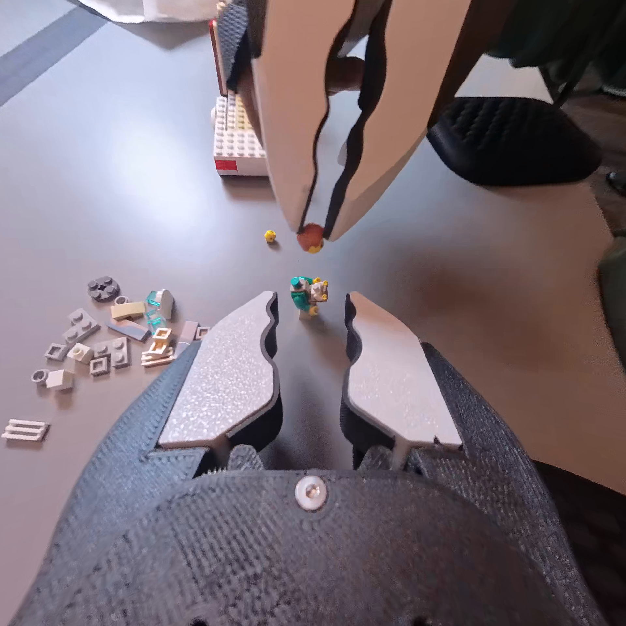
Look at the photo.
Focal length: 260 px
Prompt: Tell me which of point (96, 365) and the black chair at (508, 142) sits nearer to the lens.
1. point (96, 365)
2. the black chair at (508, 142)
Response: 1

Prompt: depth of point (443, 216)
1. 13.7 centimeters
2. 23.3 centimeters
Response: 2

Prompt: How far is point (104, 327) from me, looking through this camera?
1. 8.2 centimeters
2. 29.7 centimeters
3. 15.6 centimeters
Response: 3

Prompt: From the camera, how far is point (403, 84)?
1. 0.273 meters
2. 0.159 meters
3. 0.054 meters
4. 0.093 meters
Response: 4

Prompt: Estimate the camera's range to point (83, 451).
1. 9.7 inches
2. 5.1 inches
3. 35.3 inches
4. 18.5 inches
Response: 2

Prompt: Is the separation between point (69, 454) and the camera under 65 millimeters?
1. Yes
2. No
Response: 2

